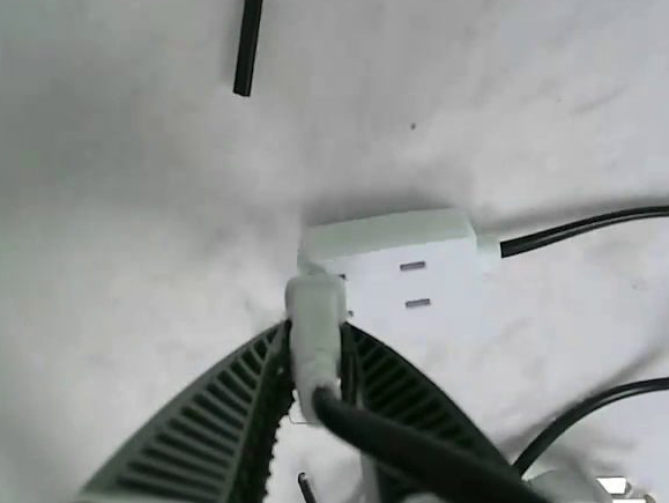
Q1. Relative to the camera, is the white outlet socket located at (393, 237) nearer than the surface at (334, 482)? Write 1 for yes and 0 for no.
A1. 1

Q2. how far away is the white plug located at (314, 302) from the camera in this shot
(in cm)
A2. The range from the camera to the white plug located at (314, 302) is 12.3 centimeters.

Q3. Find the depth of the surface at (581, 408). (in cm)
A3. The depth of the surface at (581, 408) is 19.8 centimeters.

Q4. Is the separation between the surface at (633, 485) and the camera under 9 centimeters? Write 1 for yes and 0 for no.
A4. 0

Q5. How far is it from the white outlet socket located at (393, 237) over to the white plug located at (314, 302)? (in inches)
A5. Straight-line distance, the white outlet socket located at (393, 237) to the white plug located at (314, 302): 1.9 inches.

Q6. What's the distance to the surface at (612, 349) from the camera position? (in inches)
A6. The surface at (612, 349) sits 7.5 inches from the camera.

